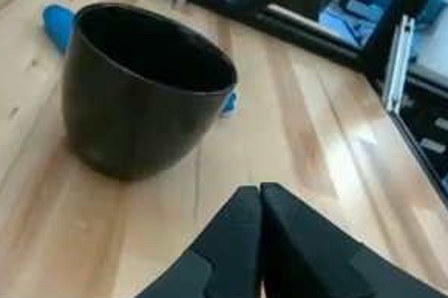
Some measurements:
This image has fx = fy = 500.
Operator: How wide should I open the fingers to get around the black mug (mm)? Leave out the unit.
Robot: 96
